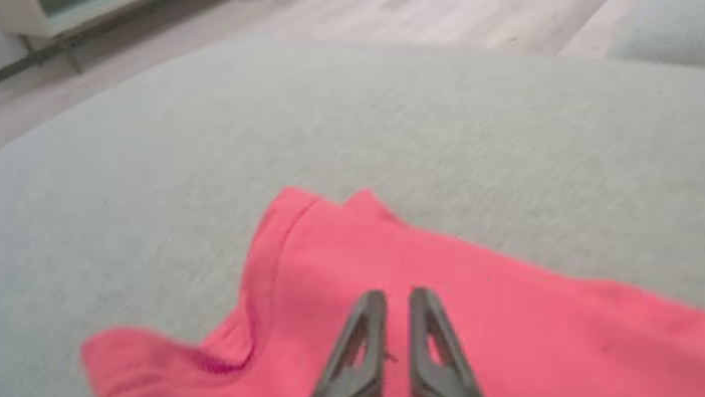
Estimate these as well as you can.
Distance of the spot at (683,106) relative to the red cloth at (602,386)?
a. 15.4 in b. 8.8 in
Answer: b
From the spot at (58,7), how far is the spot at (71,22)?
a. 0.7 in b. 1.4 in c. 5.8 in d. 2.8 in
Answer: c
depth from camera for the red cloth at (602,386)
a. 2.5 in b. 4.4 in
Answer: b
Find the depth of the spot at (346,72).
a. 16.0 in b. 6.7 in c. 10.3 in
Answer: a
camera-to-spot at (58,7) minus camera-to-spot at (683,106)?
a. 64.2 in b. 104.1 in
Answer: a
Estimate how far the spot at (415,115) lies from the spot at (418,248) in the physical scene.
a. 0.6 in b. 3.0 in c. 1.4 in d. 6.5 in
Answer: d
